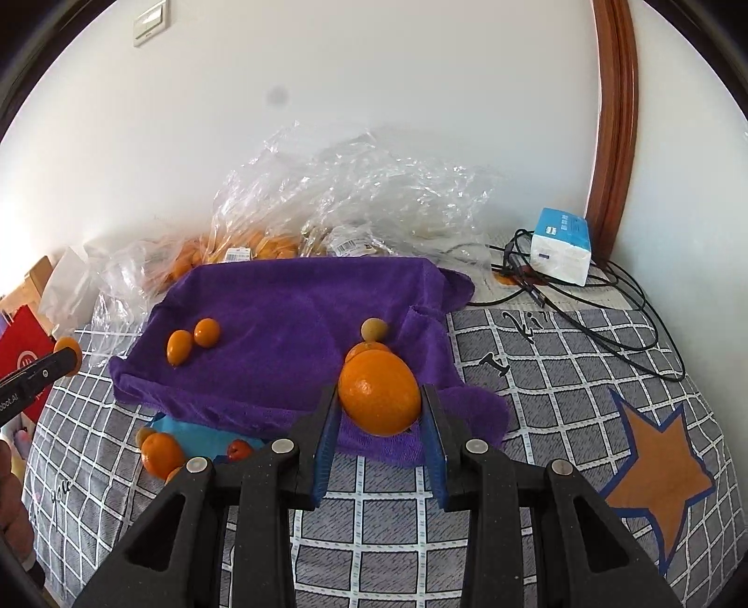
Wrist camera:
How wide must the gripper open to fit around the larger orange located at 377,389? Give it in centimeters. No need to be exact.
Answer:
3 centimeters, roughly.
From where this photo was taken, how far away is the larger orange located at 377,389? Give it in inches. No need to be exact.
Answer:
The camera is 4 inches from the larger orange located at 377,389.
